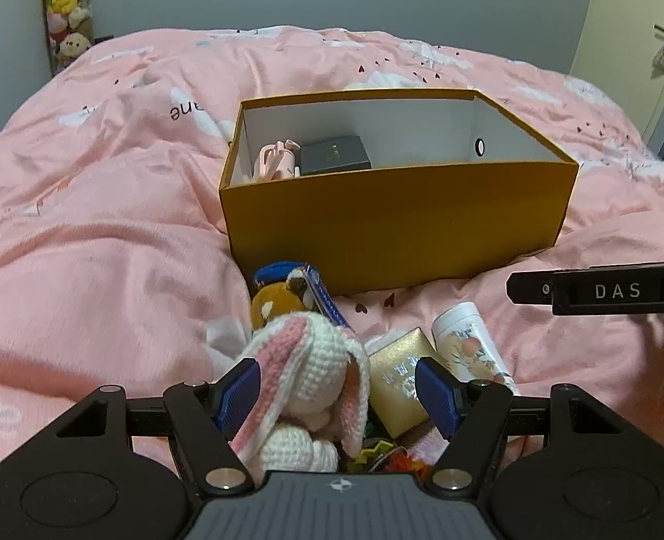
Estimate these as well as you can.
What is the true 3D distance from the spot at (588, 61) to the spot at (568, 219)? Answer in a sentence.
It comes to 100.0in.
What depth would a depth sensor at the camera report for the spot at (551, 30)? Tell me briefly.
Somewhere near 74.9in.
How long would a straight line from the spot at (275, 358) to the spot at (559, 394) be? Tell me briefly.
4.9in or so.
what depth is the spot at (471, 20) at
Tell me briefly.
74.0in, roughly.
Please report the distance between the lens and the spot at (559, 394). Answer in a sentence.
It's about 3.3in away.
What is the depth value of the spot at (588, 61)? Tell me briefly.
Estimated at 75.4in.
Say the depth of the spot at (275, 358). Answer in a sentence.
It's about 6.9in away.
